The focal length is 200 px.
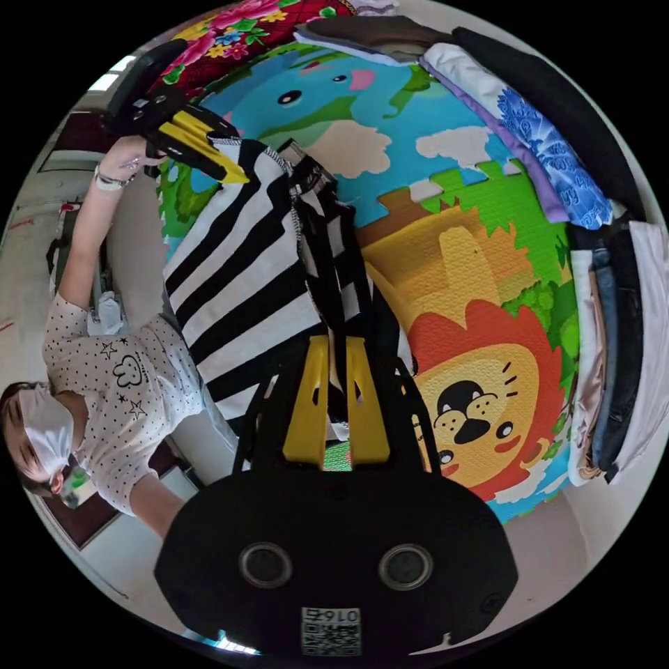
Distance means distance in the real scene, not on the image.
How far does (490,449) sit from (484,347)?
0.231 metres

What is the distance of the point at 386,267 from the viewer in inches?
11.36

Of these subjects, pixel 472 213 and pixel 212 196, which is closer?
pixel 472 213

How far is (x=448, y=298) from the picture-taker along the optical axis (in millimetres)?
275

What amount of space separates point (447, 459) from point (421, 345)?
25.5 cm

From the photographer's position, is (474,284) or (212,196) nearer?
(474,284)

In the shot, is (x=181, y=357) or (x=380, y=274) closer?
(x=380, y=274)

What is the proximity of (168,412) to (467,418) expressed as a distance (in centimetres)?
93.5

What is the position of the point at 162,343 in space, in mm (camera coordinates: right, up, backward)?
(-692, -4, -596)

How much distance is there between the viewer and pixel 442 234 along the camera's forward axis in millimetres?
258

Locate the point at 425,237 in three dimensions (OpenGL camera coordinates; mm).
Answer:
(139, 164, -265)

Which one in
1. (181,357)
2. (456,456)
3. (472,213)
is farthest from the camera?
(181,357)

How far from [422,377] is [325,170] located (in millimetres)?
402

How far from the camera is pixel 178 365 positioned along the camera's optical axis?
647 millimetres

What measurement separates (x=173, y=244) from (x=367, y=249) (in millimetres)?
531

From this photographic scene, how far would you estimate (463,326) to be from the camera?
0.278 meters

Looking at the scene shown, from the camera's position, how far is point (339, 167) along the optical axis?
10.56 inches

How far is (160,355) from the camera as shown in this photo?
1.884 feet

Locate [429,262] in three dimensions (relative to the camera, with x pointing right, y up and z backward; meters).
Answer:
(0.144, 0.124, -0.272)

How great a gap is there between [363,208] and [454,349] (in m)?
0.274

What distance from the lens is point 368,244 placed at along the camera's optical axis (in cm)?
28.8

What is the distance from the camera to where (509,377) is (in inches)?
10.63

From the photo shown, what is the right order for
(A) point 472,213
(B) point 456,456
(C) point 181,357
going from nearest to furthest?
(A) point 472,213
(B) point 456,456
(C) point 181,357
